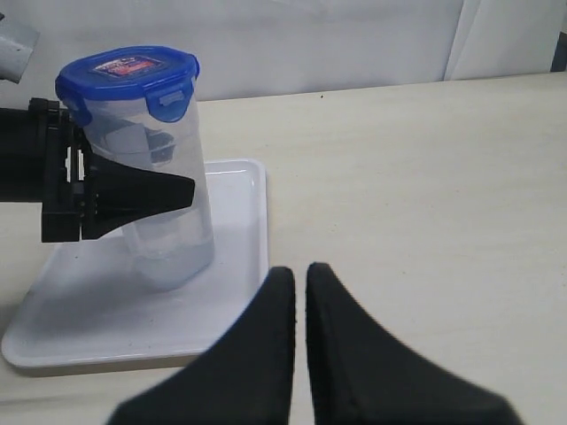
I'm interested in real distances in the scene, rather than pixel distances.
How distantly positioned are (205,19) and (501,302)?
1.727ft

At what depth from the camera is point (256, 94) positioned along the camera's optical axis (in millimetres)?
711

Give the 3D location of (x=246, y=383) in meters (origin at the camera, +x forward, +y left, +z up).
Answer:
(0.061, 0.005, -0.026)

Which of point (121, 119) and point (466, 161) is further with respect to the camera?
point (466, 161)

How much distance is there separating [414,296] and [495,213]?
0.473ft

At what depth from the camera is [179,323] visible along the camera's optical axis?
342 mm

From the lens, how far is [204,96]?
2.320 feet

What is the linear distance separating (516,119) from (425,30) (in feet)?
0.627

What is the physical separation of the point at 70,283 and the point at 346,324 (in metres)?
0.362

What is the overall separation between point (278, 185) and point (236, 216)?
68mm

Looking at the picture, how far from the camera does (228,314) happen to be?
347 millimetres

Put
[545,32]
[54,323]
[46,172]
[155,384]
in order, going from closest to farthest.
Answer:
[46,172], [155,384], [54,323], [545,32]

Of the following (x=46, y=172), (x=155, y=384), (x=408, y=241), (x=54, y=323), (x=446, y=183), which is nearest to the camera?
(x=46, y=172)

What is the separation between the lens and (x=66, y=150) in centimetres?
27.2

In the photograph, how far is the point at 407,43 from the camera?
0.678 metres

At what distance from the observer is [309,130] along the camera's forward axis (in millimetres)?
601

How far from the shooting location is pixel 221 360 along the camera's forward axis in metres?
0.070

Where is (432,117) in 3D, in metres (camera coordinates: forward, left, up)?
(0.616, -0.211, 0.108)

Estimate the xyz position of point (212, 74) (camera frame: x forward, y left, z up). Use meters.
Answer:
(0.686, 0.110, 0.188)

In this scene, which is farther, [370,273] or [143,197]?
[370,273]

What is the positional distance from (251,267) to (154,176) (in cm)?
13.7

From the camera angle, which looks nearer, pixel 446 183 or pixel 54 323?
pixel 54 323

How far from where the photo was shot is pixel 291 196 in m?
0.473
